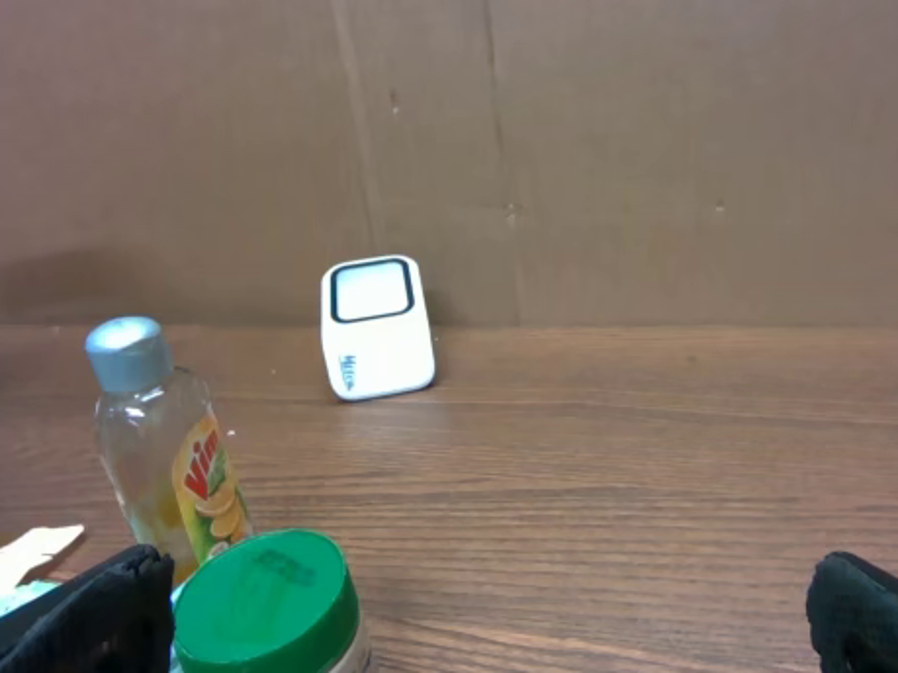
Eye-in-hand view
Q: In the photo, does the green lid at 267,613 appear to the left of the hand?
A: yes
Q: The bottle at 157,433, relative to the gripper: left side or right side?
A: left
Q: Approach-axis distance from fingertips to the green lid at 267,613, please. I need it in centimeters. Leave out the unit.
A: 9.6
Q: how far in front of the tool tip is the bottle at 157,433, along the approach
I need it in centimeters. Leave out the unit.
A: 17.2
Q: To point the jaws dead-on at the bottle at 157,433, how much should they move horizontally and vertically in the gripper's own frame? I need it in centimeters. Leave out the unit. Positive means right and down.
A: [-16.0, 8.3]
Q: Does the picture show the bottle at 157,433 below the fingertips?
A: no
